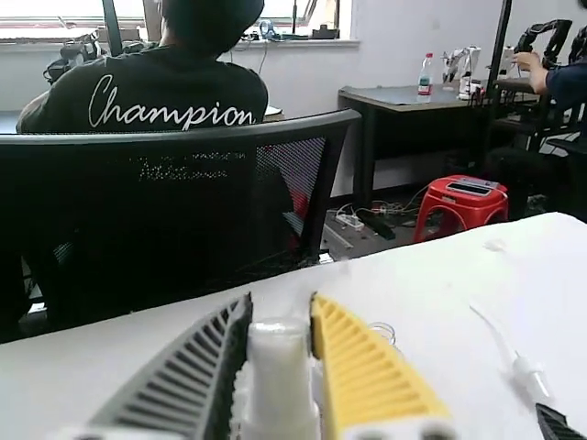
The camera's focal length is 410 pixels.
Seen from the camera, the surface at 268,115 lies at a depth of 1466 millimetres.
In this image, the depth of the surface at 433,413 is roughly 83 millimetres.
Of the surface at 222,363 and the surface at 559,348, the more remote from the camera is the surface at 559,348.
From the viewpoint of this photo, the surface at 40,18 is 1658 millimetres away.
